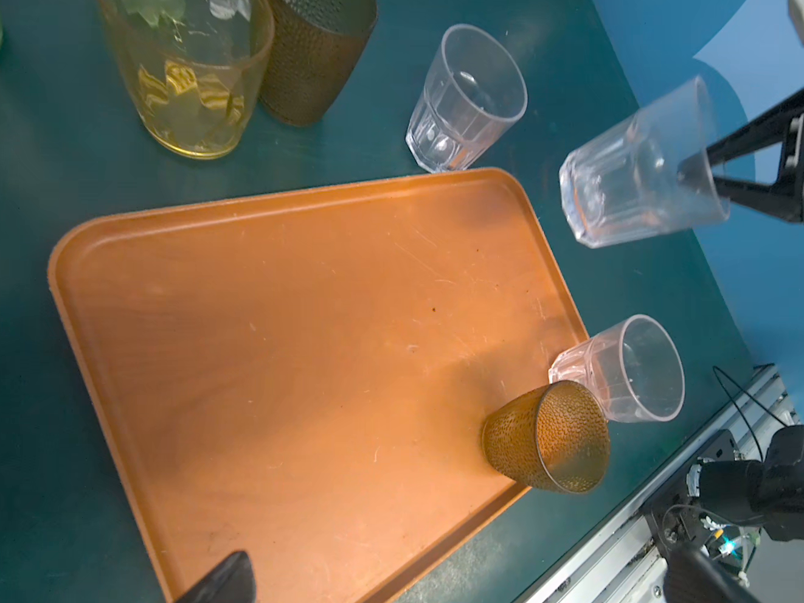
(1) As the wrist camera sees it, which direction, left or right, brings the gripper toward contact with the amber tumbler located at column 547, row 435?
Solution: Right
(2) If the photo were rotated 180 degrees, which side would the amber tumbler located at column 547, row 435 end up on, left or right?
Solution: Left
